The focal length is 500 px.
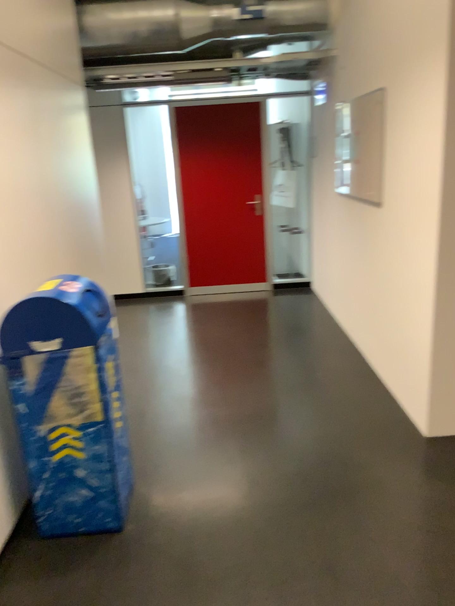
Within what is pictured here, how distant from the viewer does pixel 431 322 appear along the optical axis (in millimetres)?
2582

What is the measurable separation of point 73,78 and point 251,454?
2910 mm

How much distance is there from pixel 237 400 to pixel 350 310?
122 cm

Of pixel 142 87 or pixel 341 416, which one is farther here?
pixel 142 87

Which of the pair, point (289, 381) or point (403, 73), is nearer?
point (403, 73)

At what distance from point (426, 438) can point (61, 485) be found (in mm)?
1901

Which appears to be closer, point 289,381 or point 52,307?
point 52,307

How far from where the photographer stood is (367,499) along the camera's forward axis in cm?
231

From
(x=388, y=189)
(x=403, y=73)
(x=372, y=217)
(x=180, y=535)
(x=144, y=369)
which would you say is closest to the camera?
(x=180, y=535)

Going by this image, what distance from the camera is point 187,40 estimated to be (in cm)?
412

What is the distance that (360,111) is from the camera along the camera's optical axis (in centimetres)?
318

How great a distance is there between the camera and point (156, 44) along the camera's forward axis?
4129 mm

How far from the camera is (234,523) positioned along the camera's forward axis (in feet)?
7.25

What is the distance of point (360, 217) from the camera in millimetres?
3615

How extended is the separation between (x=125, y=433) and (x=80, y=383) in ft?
2.44

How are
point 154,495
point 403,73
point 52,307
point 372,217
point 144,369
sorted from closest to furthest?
point 52,307 → point 154,495 → point 403,73 → point 372,217 → point 144,369

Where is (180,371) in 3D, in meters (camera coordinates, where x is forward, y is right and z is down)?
(3.82, -0.35, 0.58)

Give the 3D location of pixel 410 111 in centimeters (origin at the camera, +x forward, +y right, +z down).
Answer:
(278, 102, -103)

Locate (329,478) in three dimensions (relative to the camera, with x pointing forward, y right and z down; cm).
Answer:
(247, 51, 90)

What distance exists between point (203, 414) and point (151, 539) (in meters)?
1.08

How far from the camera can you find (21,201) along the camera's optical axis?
239 centimetres

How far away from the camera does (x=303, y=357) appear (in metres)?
3.94

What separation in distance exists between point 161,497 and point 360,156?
7.69 ft
